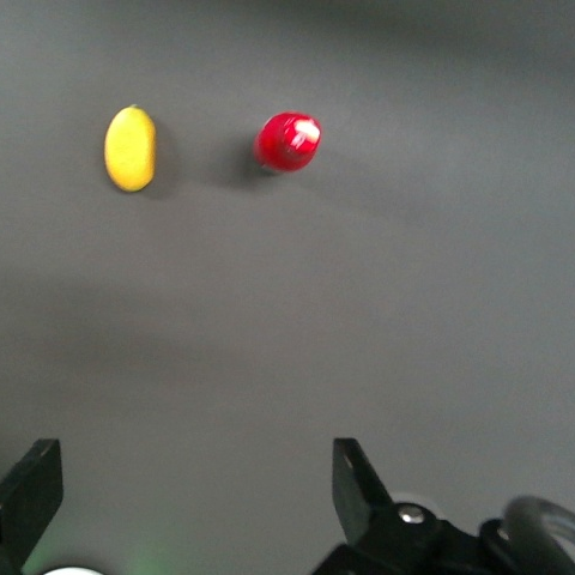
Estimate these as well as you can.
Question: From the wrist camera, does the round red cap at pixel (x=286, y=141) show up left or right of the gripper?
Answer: Right

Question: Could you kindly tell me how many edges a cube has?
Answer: Twelve edges

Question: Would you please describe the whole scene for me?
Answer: A yellow, lemon-like object and a shiny red object rest apart from each other on a plain grey surface. Black gripper parts reach in from the bottom of the photo, with a dark, curved cable-like piece at the lower right.

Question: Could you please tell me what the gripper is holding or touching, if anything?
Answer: The gripper doesn't appear to be holding anything.

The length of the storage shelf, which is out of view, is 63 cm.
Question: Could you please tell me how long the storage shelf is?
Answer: 63 cm

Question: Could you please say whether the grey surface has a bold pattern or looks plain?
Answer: The grey surface looks plain, with only soft shadows across it.

